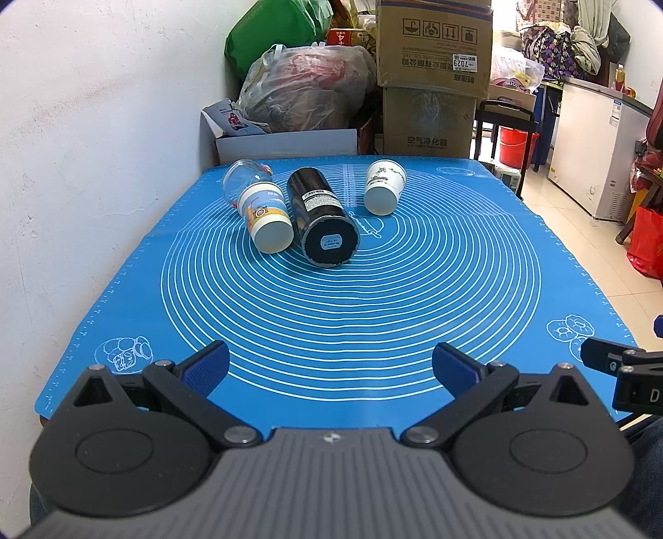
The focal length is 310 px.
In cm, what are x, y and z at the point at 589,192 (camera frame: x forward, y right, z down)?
(146.4, 167.9, -50.8)

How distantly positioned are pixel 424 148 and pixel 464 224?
1.326 feet

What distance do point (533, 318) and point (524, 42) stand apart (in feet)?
8.73

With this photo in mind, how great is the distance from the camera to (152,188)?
0.50 m

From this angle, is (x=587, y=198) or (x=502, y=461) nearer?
(x=502, y=461)

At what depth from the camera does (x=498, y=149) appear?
218.9cm

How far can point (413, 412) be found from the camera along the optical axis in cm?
21.9

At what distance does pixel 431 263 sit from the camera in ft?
1.22

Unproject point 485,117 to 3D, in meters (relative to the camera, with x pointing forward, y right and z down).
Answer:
(0.717, 0.425, -0.429)

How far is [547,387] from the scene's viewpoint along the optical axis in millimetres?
69

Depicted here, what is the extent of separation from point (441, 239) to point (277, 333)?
0.854 ft

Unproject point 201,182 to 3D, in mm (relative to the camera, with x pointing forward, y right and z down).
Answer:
(642, -302, -199)

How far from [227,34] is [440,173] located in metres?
0.79

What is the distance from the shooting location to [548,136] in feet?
6.28

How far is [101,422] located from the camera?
0.05 m

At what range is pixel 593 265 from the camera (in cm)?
109.5

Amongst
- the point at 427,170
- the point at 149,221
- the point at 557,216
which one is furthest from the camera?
the point at 557,216

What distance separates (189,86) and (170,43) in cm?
13.6

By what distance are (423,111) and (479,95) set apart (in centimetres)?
16.0

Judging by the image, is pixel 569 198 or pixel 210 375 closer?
pixel 210 375

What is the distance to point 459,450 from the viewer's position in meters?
0.05

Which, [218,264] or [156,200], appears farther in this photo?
[156,200]

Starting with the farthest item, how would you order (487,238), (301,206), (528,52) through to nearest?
(528,52) → (487,238) → (301,206)
